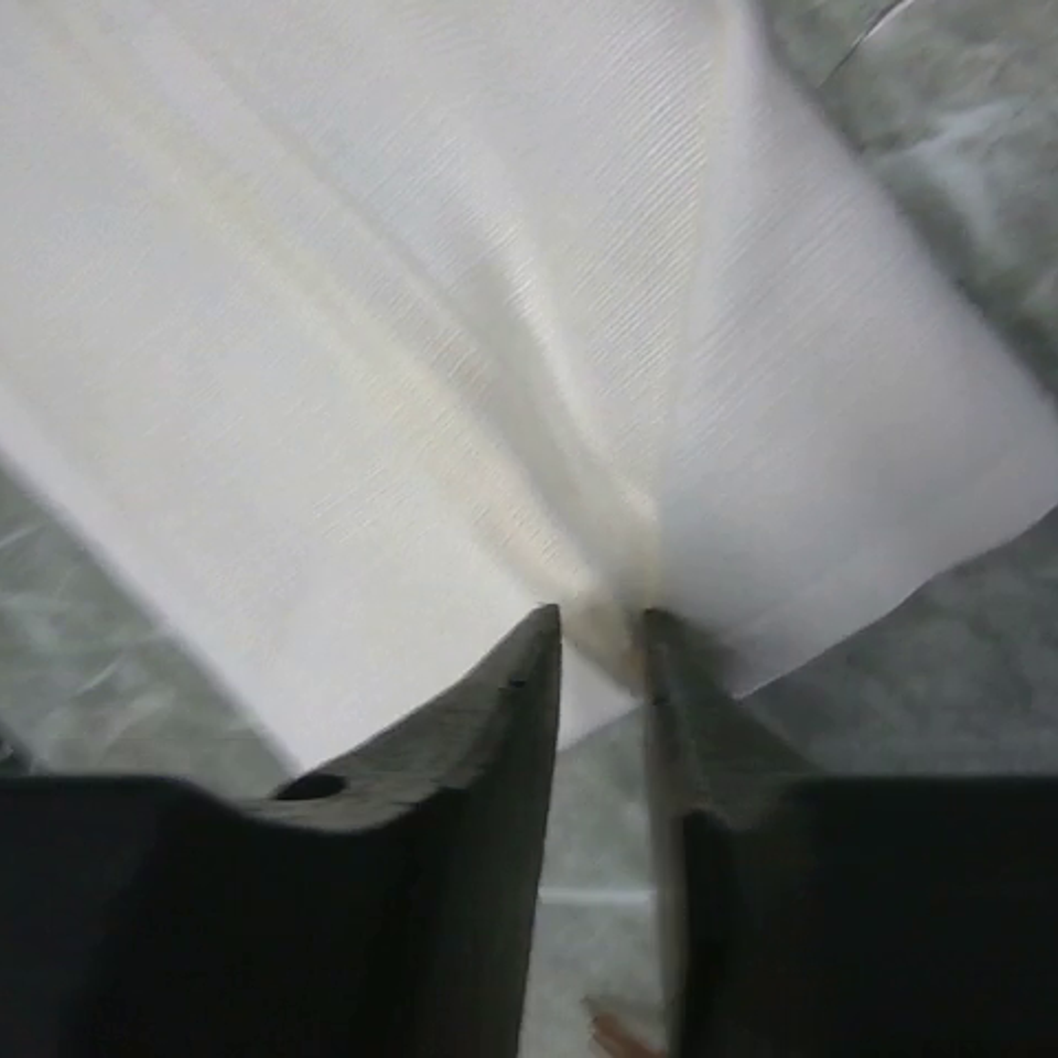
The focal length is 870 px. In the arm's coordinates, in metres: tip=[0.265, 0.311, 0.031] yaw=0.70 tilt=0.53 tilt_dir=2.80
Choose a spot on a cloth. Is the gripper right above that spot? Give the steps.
Cloth: pixel (395, 325)
Going straight down, the gripper lands at: (619, 598)
Offset right in the image ≈ -0.044 m
Offset up in the image ≈ 0.047 m
Image right, in the arm's axes = (cos(yaw), sin(yaw)) = (cos(0.70), sin(0.70)) = (0.765, 0.644)
Image up, in the arm's axes = (-sin(yaw), cos(yaw)) = (-0.644, 0.765)
Move = offset right * image right + offset up * image up = -0.044 * (0.765, 0.644) + 0.047 * (-0.644, 0.765) = (-0.064, 0.008) m
New position = tip + move = (0.265, 0.311) + (-0.064, 0.008) = (0.201, 0.319) m
Distance to move = sqrt((-0.064)^2 + 0.008^2) = 0.064 m
Lined up (within 0.02 m)? 0.064 >= 0.02, so no
